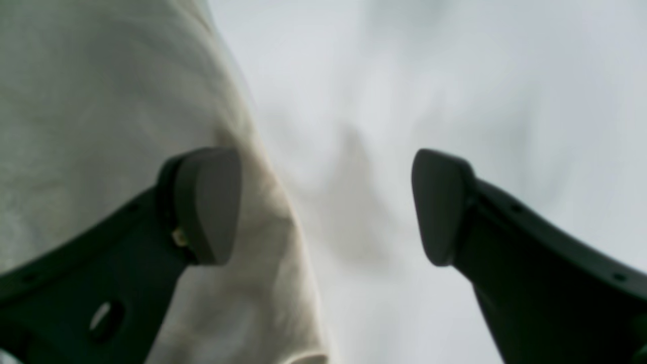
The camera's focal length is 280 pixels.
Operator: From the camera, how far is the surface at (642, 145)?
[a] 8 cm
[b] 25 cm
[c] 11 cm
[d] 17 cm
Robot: d
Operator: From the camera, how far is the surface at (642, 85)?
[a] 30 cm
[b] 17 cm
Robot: b
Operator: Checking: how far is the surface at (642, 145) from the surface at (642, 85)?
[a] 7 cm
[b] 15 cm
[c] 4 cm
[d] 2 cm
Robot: c
